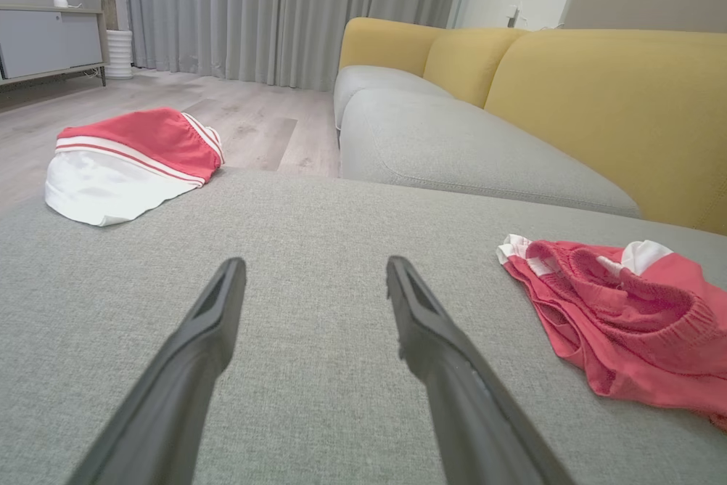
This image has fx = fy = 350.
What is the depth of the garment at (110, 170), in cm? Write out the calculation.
Real span: about 19.7 cm
Opposite edges: (45, 186), (221, 145)
Span in pixels = sqrt((221 - 45)^2 + (186 - 145)^2) = 181 px
Depth = focal length * real span / span in pixels = 350 * 19.7 / 181 = 38.1 cm
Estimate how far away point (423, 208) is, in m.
0.412
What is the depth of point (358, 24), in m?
2.560
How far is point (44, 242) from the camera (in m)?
0.293
